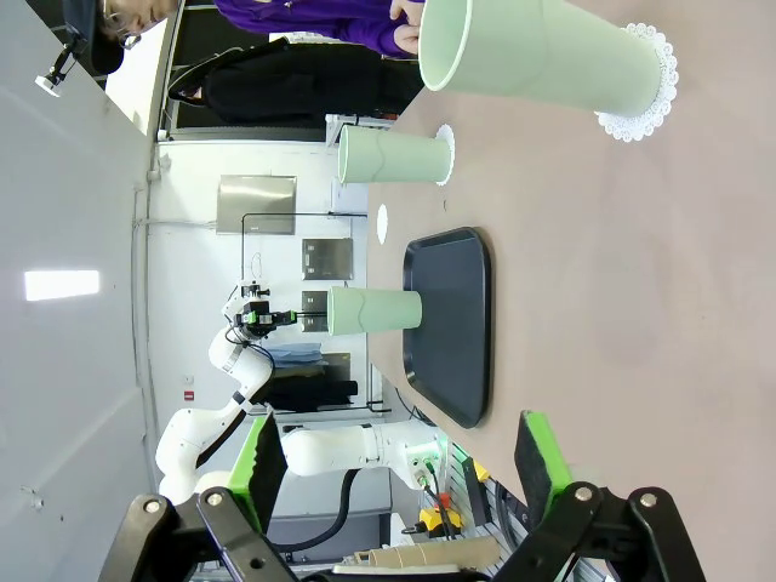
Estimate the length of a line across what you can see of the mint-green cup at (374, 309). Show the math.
Physical size ≈ 7.0 cm
Edge pixels: (374, 290), (374, 331)
Apparent size = 331 - 290 = 41 px
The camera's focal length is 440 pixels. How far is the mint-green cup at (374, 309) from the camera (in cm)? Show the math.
Distance = focal length × physical size / apparent size = 440 × 7.0 / 41 = 75.1 cm
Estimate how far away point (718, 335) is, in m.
0.219
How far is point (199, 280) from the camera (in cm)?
409.9
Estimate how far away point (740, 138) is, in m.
0.189
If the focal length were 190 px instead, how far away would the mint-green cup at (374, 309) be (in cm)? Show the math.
Distance = focal length × physical size / apparent size = 190 × 7.0 / 41 = 32.4 cm
